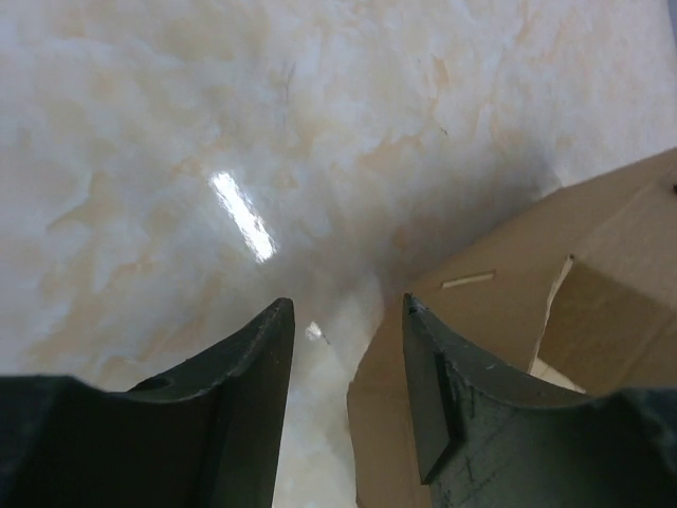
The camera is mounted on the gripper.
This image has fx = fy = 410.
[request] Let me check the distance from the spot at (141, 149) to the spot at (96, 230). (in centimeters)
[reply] approx 3.6 centimeters
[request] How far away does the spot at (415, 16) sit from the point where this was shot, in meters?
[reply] Roughly 0.250 meters.
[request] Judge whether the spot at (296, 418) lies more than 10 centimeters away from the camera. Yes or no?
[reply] yes
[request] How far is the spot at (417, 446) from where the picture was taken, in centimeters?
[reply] It's roughly 11.6 centimeters from the lens.
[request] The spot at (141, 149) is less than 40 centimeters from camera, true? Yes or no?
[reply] yes
